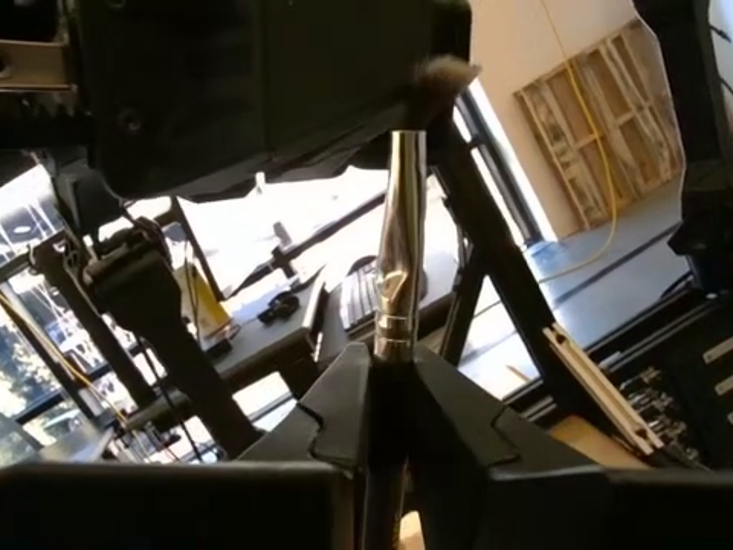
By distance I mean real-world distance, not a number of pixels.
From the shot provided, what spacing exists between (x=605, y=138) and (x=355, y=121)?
12.160 feet

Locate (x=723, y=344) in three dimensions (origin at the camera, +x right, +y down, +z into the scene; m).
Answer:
(0.412, 0.081, 0.593)

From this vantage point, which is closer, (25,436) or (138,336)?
(138,336)

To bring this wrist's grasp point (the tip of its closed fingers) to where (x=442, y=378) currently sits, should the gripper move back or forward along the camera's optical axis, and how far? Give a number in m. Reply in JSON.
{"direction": "back", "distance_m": 0.023}

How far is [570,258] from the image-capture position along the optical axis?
10.386 ft

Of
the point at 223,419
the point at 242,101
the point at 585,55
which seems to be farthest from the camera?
the point at 585,55

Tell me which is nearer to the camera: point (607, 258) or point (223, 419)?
point (223, 419)

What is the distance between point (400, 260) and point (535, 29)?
3.562 meters

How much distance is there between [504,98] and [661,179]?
121.3 cm

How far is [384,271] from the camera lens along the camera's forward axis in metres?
0.093

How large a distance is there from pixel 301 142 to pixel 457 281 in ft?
1.554

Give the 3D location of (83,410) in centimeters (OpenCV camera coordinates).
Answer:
(-184.7, 88.1, 308.3)

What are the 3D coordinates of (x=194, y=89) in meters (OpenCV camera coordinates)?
(-0.040, -0.043, 0.112)

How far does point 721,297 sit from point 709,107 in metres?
0.221

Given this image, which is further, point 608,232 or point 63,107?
point 608,232

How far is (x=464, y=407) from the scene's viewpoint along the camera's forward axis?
75 millimetres

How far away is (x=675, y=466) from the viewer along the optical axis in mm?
460

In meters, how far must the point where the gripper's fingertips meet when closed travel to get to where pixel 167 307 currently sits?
0.418

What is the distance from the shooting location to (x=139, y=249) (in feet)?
1.512

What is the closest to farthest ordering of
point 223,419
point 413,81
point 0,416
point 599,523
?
point 599,523
point 413,81
point 223,419
point 0,416

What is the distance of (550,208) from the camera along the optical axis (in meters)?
3.399

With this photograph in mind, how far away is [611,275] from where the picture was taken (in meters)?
2.726

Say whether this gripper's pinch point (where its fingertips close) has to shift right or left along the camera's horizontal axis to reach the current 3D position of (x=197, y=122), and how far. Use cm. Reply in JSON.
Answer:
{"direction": "left", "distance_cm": 4.2}

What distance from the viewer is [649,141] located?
3.360 meters

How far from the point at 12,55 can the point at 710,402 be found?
28.37 inches

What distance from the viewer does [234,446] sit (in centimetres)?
51.2

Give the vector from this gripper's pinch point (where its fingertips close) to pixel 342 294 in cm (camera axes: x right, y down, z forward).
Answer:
(-6.7, 3.0, 118.6)
